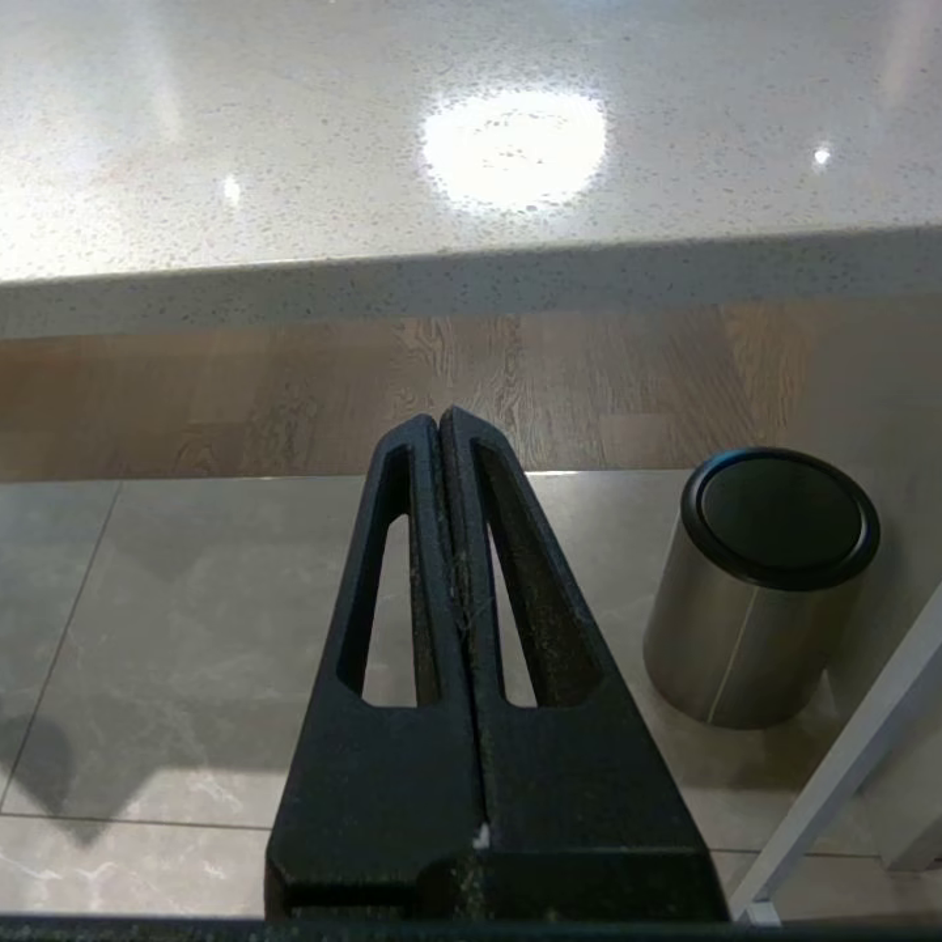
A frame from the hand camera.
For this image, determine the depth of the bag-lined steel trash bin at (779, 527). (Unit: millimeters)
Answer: Approximately 910 millimeters
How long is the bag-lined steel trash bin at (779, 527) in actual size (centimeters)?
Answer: Approximately 35.4 centimeters
